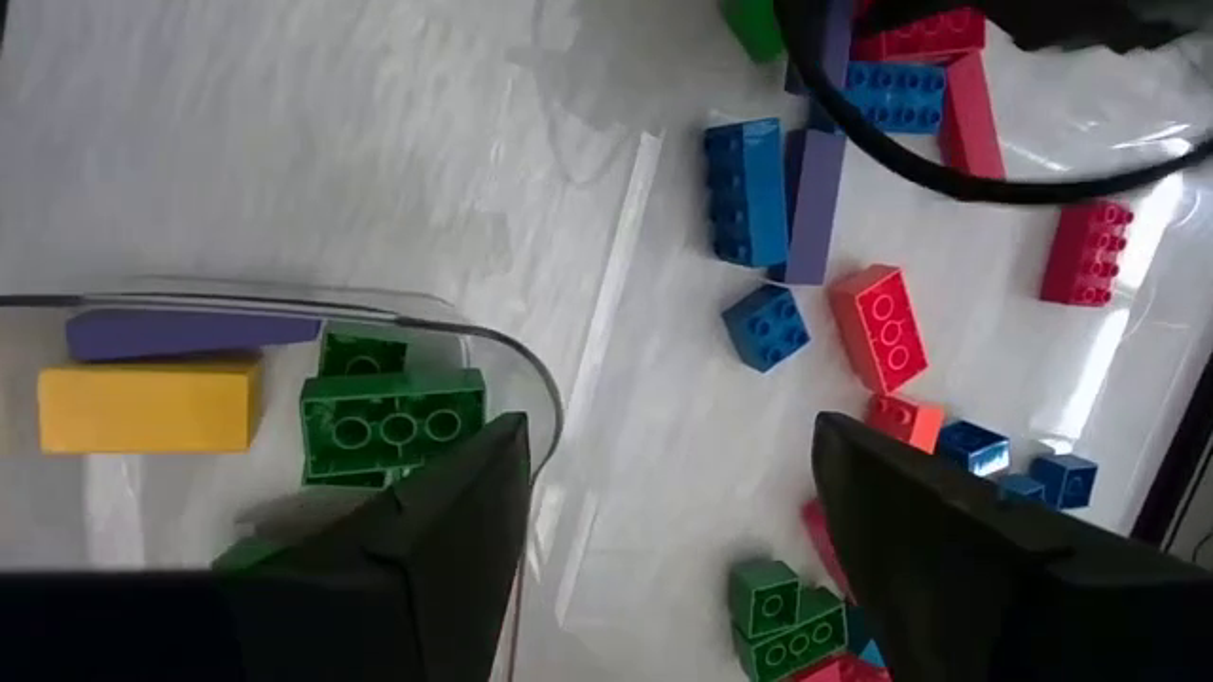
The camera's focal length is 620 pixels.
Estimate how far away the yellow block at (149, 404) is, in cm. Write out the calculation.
Actual size ≈ 3.1 cm
Opposite edges: (148, 364), (151, 451)
Size in the image = √((151 - 148)² + (451 - 364)²) = 87 px
Depth = focal length × actual size / size in the image = 620 × 3.1 / 87 = 22.1 cm
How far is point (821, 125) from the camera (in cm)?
30.9
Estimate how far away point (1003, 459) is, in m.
0.373
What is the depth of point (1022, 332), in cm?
40.1
